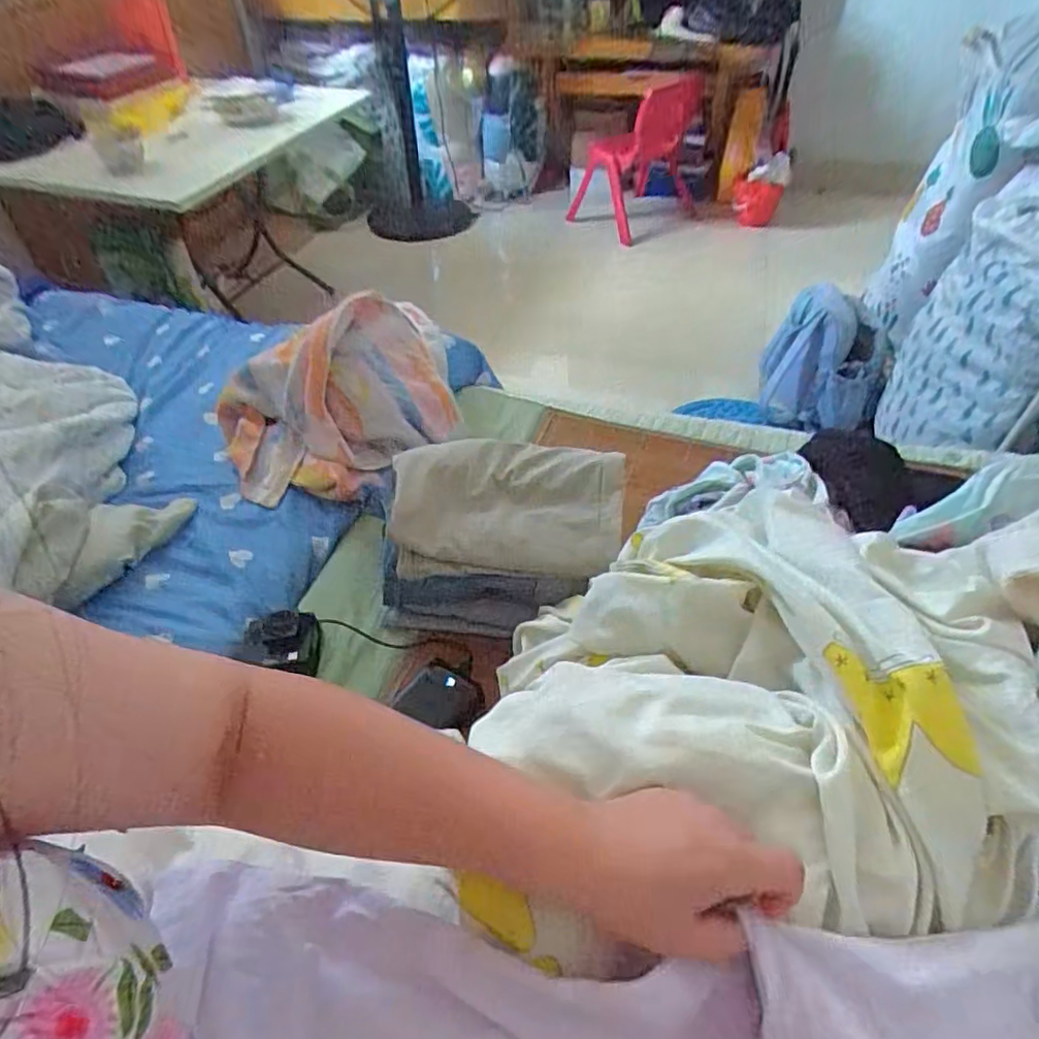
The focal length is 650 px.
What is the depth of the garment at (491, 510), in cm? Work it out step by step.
Edges: (389, 505), (622, 518)
True size ≈ 25.7 cm
Apparent size = sqrt((622 - 389)^2 + (518 - 505)^2) = 233 px
Depth = focal length * true size / apparent size = 650 * 25.7 / 233 = 71.7 cm
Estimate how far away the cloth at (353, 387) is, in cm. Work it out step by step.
Edges: (234, 469), (441, 336)
True size ≈ 34.5 cm
Apparent size = sqrt((441 - 234)^2 + (469 - 336)^2) = 246 px
Depth = focal length * true size / apparent size = 650 * 34.5 / 246 = 91.2 cm
